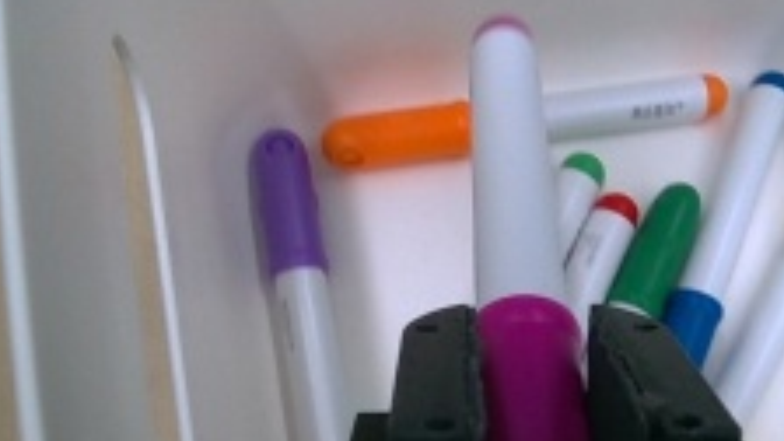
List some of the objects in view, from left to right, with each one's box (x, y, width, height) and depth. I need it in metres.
orange marker: [322, 74, 406, 94], 0.234 m
green marker: [556, 150, 50, 109], 0.236 m
green marker: [609, 182, 91, 136], 0.230 m

